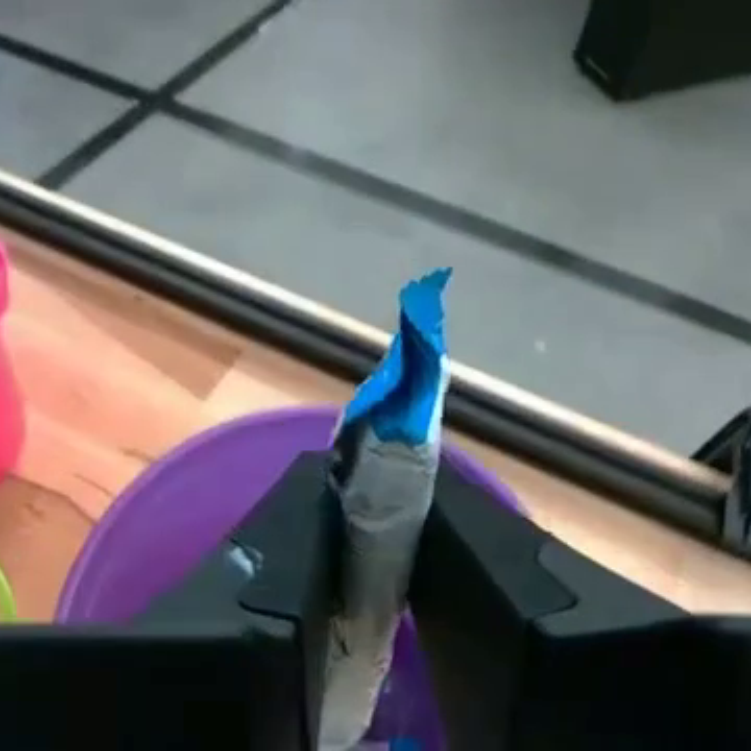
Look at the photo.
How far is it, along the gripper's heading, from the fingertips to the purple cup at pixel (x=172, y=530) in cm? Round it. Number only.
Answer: 10
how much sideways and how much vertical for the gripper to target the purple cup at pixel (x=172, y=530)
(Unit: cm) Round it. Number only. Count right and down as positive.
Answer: -6, +8
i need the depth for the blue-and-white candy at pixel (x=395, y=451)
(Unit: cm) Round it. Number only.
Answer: 8
